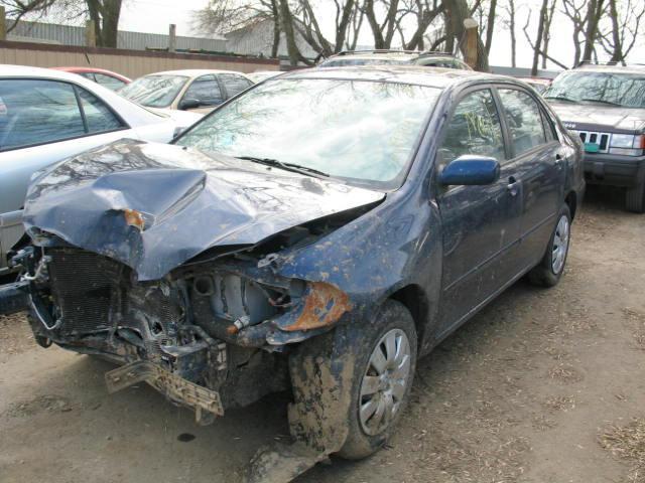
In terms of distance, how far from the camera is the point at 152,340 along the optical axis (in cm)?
272

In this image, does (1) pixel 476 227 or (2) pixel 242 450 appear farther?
(1) pixel 476 227

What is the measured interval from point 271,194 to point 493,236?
1.67 metres

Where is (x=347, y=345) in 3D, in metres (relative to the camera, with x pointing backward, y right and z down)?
(-2.74, 0.10, 0.44)

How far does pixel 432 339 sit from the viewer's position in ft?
11.6

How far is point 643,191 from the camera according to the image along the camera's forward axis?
838cm

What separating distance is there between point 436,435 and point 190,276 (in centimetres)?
156

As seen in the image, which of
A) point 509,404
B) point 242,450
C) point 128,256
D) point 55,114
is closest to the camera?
point 128,256

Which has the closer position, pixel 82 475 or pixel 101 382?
pixel 82 475

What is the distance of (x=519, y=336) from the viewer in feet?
15.1

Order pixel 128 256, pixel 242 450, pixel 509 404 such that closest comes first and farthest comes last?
1. pixel 128 256
2. pixel 242 450
3. pixel 509 404

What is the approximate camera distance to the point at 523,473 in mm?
3094

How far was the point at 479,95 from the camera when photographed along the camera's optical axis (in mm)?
4121

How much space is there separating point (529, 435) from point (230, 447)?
154cm

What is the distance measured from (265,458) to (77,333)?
1.05m

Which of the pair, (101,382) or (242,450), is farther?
(101,382)

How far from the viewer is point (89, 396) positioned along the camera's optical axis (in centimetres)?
357

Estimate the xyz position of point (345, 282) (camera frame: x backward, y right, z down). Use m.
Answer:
(-2.64, 0.09, 0.16)

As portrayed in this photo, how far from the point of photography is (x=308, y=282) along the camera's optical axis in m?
2.60

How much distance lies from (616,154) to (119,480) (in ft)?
23.9

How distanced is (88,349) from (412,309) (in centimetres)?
159

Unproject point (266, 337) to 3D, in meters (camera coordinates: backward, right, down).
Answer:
(-2.55, -0.22, 0.37)

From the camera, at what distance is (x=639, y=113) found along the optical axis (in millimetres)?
8523
